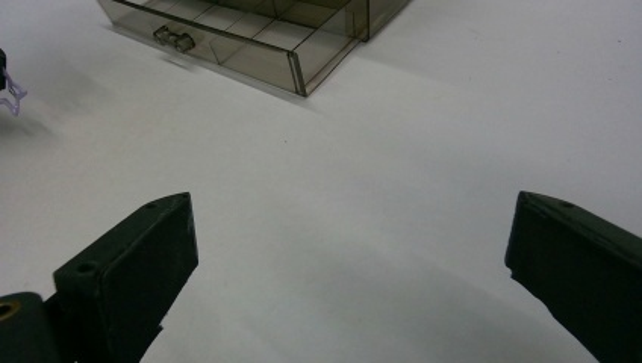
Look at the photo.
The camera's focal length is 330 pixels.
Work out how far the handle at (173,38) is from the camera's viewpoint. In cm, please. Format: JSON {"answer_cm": 23.2}
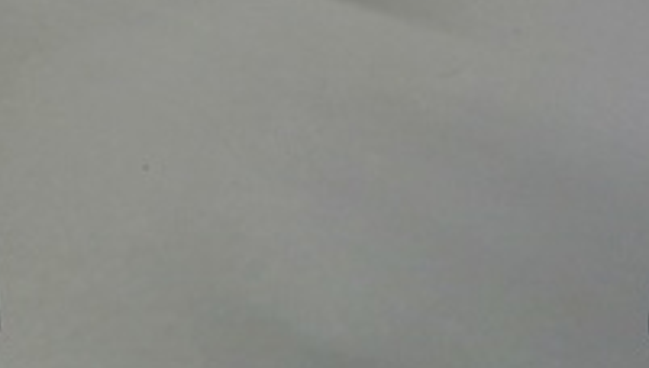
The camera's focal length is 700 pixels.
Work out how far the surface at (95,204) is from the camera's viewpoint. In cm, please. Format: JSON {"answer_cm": 17.6}
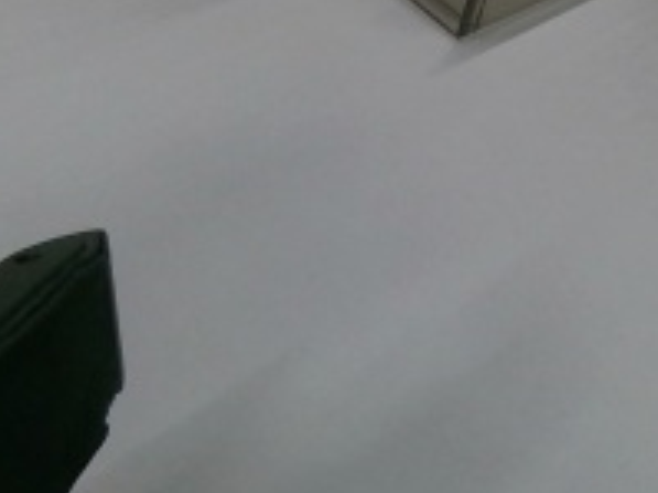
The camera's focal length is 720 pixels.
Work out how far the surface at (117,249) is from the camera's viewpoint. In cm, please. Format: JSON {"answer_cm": 15.0}
